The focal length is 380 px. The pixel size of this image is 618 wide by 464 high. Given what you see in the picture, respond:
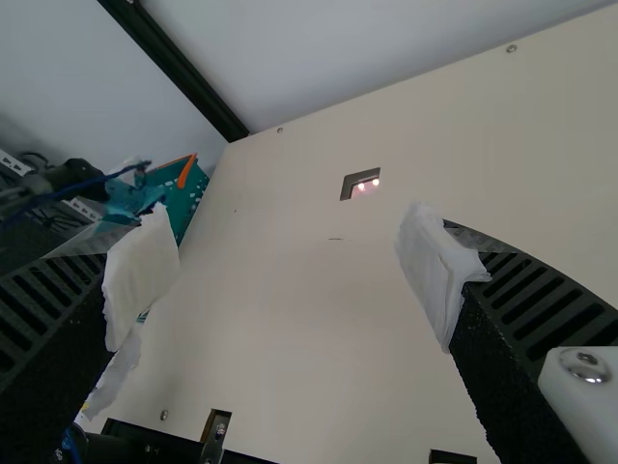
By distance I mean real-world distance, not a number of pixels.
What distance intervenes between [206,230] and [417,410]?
1.682 ft

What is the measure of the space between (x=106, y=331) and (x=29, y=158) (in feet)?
4.888

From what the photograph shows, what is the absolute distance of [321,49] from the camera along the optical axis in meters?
0.691

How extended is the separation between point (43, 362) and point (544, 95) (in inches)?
22.63

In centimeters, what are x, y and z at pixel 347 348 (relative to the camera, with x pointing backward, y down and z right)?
(-43.8, 13.5, 4.3)

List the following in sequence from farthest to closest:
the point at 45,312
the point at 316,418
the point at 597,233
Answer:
the point at 316,418
the point at 597,233
the point at 45,312

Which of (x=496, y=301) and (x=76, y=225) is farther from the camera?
(x=76, y=225)

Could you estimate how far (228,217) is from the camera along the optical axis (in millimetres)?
722

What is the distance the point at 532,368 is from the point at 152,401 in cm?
60.9

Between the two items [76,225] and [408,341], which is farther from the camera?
[76,225]

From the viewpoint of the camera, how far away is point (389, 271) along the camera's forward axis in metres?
0.464

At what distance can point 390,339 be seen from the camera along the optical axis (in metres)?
0.416

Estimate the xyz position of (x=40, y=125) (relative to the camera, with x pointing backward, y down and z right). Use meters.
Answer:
(-1.083, -0.308, -0.780)

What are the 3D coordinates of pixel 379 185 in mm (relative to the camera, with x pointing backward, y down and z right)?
(-552, -68, 100)

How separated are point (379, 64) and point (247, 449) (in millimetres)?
641

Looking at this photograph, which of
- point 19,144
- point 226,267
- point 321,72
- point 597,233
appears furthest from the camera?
point 19,144

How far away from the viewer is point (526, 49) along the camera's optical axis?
53.8 centimetres

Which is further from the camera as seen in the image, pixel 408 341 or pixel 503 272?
pixel 408 341

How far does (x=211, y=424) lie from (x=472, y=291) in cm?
48.7

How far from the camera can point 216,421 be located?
0.477 metres

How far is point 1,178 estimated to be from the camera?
1116mm

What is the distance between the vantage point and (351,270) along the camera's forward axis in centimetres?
49.5

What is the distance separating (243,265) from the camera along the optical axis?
61.9cm
